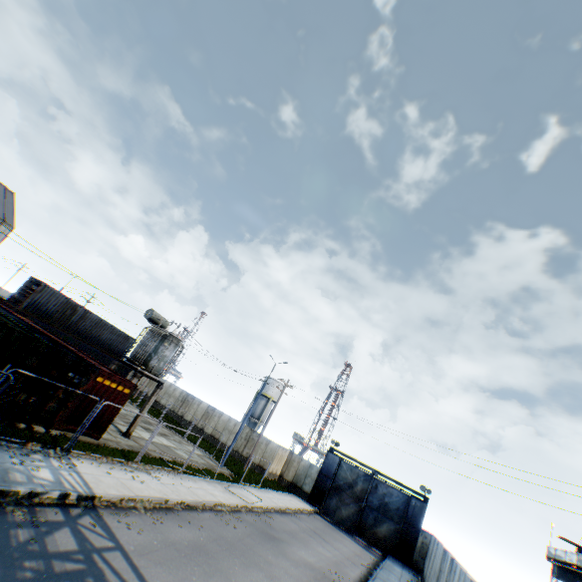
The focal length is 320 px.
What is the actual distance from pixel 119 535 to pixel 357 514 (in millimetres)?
30377

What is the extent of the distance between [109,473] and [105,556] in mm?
5355

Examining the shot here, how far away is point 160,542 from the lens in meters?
10.2

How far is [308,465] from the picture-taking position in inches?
1426

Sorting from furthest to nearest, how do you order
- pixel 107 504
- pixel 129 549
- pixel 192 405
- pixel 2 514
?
pixel 192 405 → pixel 107 504 → pixel 129 549 → pixel 2 514

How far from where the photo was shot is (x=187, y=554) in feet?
34.0

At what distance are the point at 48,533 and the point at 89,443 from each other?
7.91 meters

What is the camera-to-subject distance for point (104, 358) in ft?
110

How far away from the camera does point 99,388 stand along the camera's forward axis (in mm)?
15666

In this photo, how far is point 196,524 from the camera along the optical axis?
1309cm

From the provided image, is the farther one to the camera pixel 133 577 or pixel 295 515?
pixel 295 515

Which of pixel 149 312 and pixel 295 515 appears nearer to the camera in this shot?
pixel 149 312

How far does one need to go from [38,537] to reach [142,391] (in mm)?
41680

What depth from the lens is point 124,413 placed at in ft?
89.6

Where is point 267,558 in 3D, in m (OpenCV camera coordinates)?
(-0.96, 11.47, 13.55)

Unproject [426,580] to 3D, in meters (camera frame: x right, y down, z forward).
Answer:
(9.27, 19.87, 21.30)

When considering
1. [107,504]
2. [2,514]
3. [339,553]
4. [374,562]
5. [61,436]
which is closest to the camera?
[2,514]

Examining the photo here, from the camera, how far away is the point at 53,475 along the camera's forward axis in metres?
10.3

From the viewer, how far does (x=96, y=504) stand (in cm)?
1039

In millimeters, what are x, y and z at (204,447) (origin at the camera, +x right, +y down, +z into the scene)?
(-8502, 15779, 31982)

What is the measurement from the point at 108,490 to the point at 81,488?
1138 millimetres

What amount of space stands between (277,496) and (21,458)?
22.8 metres

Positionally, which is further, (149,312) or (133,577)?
(149,312)
